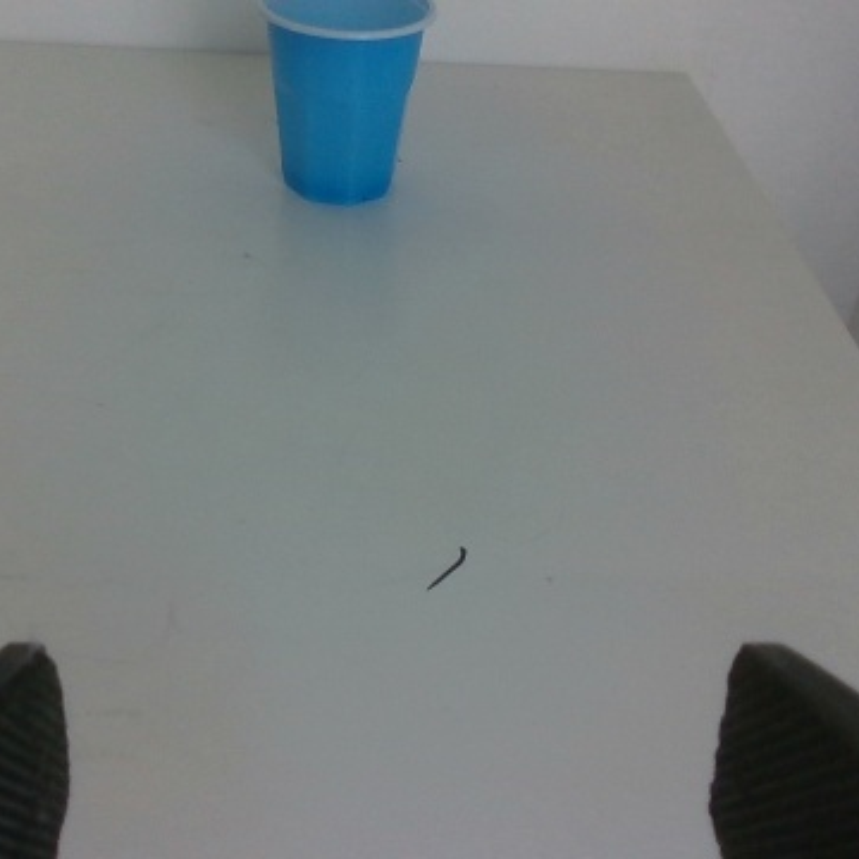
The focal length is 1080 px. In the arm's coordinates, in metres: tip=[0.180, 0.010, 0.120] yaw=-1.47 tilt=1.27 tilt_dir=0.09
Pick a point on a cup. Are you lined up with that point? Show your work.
Cup: pixel (344, 39)
Where the gripper would land if it went straight down: below the image
Offset right in the image ≈ -0.006 m
Offset up in the image ≈ 0.343 m
Image right, in the arm's axes = (cos(yaw), sin(yaw)) = (cos(-1.47), sin(-1.47)) = (0.101, -0.995)
Image up, in the arm's axes = (-sin(yaw), cos(yaw)) = (0.995, 0.101)
Move = offset right · image right + offset up · image up = -0.006 · (0.101, -0.995) + 0.343 · (0.995, 0.101) = (0.341, 0.041) m
New position = tip + move = (0.180, 0.010) + (0.341, 0.041) = (0.521, 0.051) m
Length of the move = √(0.341² + 0.041²) = 0.343 m
Lined up (within 0.02 m)? 0.343 ≥ 0.02, so no
